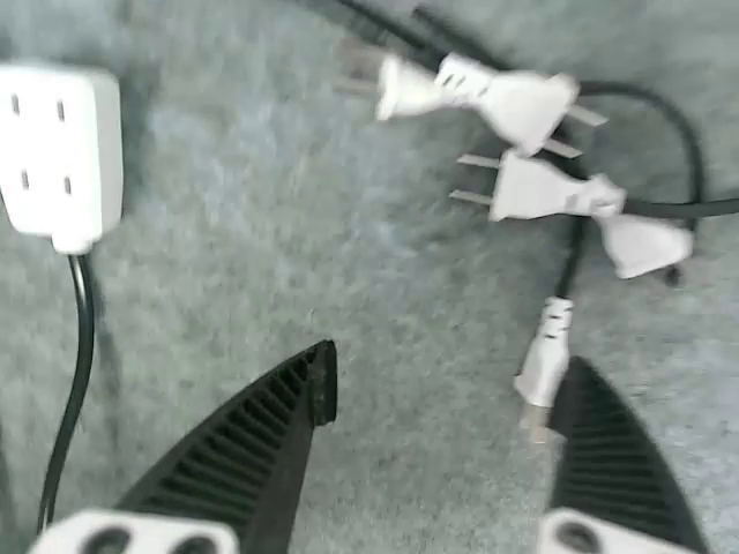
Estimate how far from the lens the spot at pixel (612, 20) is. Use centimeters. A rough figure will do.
17 cm.
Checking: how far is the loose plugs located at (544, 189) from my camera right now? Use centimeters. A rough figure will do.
17 cm.
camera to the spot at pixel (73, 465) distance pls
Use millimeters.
200 mm.
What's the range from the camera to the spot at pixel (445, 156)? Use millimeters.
178 mm.
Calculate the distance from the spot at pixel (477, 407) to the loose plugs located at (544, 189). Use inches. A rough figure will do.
3 in.
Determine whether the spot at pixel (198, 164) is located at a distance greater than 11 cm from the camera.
Yes.
